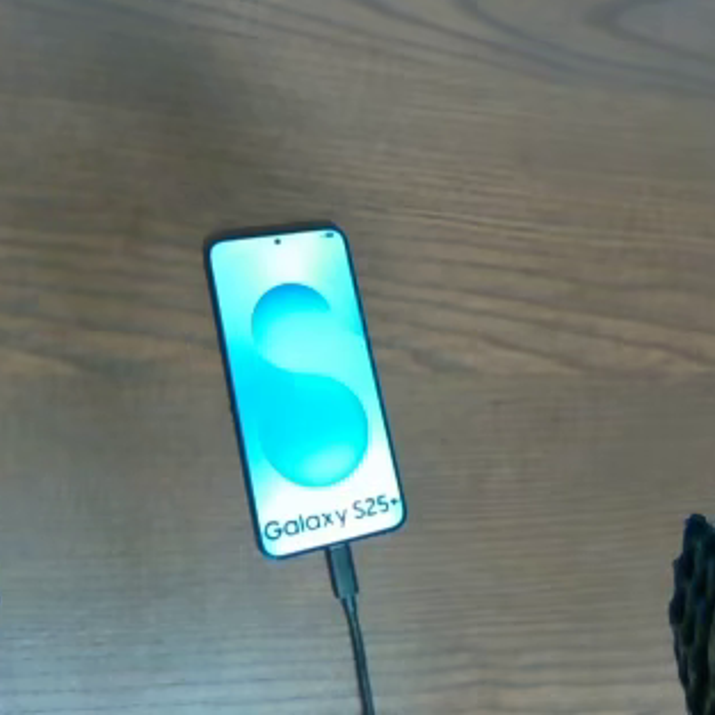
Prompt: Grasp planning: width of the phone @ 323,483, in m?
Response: 0.075 meters

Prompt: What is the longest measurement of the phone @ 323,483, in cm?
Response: 15.8 centimeters

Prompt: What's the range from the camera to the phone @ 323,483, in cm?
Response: 35.7 centimeters

